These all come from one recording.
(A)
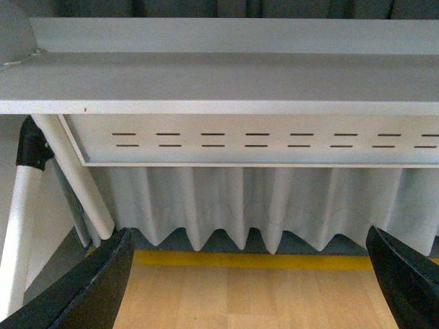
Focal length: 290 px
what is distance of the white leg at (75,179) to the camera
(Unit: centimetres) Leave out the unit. 55.2
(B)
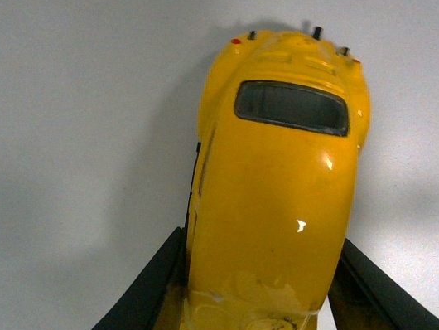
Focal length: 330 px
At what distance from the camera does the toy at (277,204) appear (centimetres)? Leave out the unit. 7.0
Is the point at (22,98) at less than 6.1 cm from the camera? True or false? false
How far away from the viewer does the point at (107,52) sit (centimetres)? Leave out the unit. 10.7
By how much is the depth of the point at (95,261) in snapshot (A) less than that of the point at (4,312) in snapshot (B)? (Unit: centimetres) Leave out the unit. 5.9
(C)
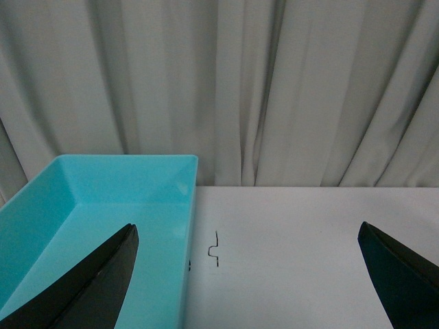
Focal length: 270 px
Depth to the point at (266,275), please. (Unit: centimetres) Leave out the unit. 39.0
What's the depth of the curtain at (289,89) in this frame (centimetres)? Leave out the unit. 43.7
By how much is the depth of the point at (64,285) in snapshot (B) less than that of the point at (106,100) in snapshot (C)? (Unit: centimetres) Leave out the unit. 31.4
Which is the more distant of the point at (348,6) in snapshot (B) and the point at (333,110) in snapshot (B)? point at (348,6) in snapshot (B)
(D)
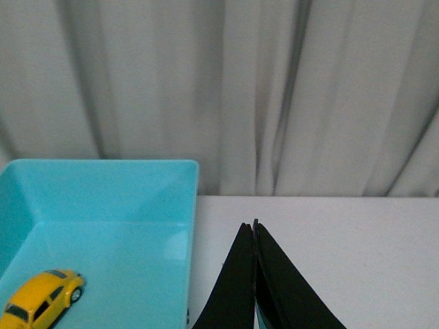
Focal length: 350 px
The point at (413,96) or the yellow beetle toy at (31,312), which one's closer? yellow beetle toy at (31,312)
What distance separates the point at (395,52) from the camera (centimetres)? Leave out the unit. 39.7
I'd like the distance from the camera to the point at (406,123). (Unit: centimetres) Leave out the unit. 47.7
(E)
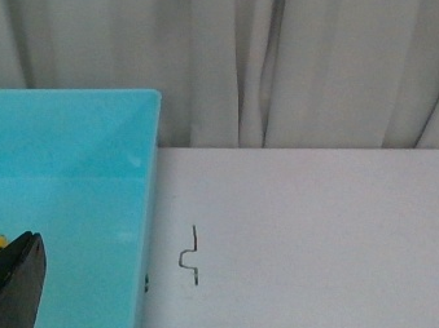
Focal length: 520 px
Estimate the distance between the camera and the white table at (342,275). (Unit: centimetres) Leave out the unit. 44.5
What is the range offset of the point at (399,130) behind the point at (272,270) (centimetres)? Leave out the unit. 11.2
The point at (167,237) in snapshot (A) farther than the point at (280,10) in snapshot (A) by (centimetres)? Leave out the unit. 29.9
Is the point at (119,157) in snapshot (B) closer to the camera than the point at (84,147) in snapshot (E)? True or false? true
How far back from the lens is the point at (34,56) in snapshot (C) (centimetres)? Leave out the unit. 42.1
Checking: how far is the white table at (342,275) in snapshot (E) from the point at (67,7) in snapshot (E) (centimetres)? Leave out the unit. 33.4
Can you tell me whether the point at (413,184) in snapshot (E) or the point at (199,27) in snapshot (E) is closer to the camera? point at (199,27) in snapshot (E)
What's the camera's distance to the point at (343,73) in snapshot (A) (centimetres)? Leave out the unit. 45.0
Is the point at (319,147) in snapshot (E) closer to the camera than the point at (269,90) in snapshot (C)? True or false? false
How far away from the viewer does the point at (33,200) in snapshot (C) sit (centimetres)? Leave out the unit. 39.9
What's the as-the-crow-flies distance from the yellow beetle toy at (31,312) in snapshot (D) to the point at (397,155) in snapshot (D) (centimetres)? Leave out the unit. 49.3
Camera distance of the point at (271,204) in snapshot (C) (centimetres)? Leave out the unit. 52.0
